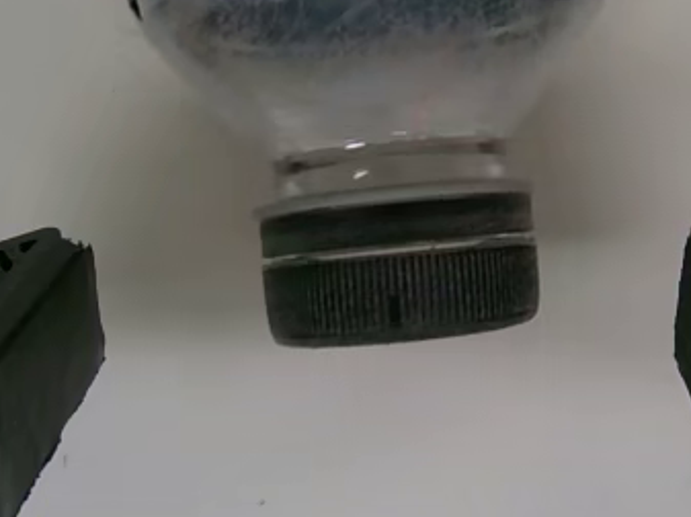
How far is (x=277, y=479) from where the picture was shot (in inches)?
6.06

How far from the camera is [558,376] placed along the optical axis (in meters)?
0.152

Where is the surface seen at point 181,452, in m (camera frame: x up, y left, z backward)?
(-0.035, 0.029, -0.154)

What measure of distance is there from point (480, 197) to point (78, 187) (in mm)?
81

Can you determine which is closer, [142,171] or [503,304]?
[503,304]

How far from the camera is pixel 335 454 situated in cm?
15.3

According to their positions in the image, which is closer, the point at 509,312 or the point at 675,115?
the point at 509,312

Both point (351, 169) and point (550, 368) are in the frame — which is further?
point (550, 368)

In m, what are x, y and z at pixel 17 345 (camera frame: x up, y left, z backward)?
(-0.010, 0.037, -0.098)

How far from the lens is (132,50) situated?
0.152 m

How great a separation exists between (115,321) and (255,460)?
0.036 metres

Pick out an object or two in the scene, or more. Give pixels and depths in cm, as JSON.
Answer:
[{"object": "dark cap", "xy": [398, 267], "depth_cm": 10.9}]

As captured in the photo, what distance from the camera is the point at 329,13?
99 mm

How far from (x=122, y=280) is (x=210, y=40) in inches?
2.51

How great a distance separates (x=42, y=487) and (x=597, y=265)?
0.110 metres

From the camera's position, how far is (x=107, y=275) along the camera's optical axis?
154 millimetres

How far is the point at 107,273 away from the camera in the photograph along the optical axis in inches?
6.05

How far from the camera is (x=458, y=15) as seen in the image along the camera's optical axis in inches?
3.92
